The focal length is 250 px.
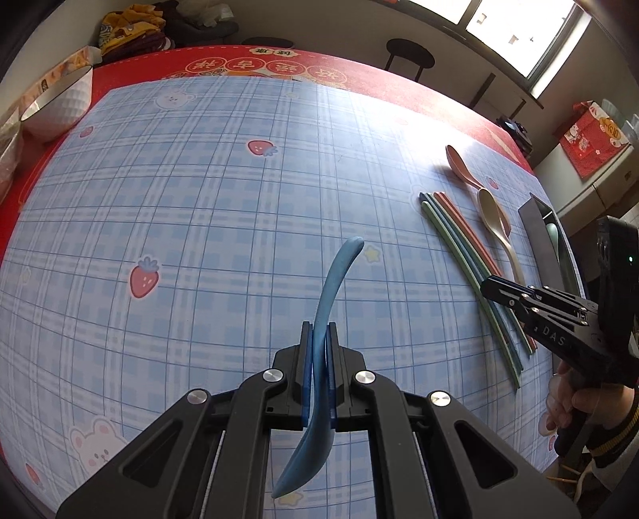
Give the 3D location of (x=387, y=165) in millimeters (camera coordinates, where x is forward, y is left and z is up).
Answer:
(248, -78, 111)

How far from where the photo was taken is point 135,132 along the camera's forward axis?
0.638 feet

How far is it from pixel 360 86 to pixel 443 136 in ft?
0.538

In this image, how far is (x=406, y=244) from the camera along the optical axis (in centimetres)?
20.6

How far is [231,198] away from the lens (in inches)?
7.28

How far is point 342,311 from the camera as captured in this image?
16.8 centimetres

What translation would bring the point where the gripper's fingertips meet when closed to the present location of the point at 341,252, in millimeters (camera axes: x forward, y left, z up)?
(3, -13, 42)

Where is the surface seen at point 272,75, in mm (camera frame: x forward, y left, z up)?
(298, 71, 300)

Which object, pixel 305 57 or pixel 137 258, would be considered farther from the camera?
pixel 305 57

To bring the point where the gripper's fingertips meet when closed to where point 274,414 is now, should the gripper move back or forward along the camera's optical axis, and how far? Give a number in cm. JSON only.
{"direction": "back", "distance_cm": 6.6}

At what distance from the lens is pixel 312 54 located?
0.382m

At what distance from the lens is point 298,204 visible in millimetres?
197

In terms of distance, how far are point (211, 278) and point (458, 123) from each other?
0.526m

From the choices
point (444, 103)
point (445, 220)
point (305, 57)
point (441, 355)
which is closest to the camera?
point (441, 355)

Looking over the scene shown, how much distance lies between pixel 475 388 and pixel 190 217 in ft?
0.908

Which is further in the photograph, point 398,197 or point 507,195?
point 507,195

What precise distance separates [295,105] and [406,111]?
199 mm

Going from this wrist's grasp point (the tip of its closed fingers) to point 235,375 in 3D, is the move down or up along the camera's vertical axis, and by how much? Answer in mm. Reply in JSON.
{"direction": "down", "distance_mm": 32}

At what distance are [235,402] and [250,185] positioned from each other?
0.571 ft

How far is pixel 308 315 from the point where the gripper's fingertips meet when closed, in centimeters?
3.1

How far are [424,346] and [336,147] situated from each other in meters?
0.210

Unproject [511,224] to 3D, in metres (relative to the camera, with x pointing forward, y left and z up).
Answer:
(0.278, -0.286, 0.060)

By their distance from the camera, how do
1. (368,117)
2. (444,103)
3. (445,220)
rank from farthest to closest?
(444,103)
(368,117)
(445,220)

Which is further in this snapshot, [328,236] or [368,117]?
[368,117]

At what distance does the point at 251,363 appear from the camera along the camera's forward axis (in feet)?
0.458

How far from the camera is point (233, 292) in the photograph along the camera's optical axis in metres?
0.155

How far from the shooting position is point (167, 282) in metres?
0.146
